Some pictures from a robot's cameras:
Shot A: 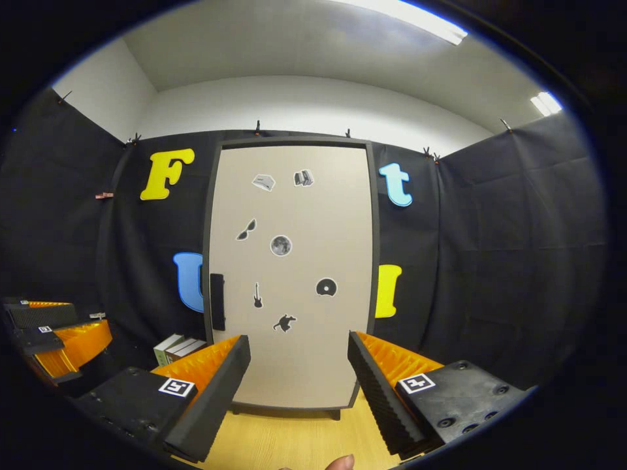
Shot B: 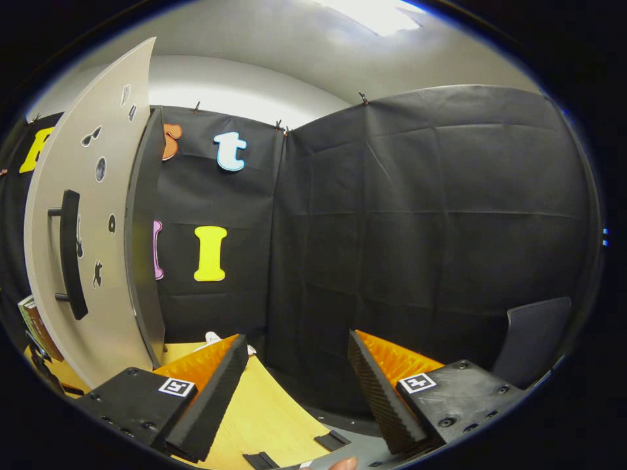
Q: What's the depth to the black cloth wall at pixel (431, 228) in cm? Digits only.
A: 62.6
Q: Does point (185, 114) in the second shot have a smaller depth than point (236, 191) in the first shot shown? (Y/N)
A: N.
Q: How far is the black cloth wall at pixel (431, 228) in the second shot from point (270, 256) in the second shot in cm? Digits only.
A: 89.3
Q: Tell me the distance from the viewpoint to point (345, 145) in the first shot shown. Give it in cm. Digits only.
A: 49.1
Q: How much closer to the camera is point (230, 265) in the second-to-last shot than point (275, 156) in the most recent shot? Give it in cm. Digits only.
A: 77.5
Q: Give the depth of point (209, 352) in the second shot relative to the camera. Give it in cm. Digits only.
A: 10.6
